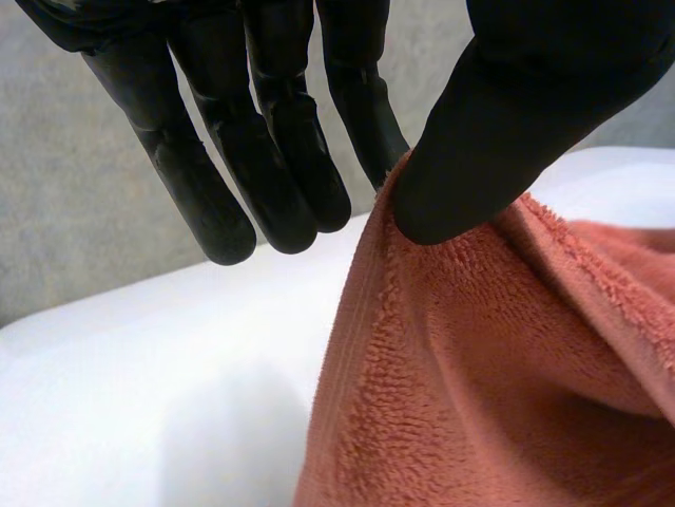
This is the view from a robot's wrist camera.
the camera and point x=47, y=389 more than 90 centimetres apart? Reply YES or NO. NO
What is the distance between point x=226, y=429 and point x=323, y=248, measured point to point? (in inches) 14.7
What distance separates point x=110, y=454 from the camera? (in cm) 30.7
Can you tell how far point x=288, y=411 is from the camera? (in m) 0.321
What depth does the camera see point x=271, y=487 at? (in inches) 10.2
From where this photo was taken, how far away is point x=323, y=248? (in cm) 65.2
